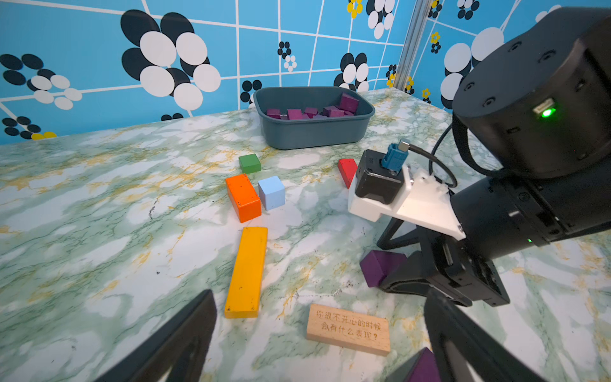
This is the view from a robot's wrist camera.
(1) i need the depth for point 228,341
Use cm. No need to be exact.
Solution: 19
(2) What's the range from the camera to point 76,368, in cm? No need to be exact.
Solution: 17
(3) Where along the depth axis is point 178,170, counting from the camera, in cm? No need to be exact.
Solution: 35
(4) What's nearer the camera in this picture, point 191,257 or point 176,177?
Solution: point 191,257
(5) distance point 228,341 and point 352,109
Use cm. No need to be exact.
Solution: 47
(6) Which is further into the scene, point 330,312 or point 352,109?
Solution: point 352,109
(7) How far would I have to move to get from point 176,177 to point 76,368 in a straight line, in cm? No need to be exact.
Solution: 22
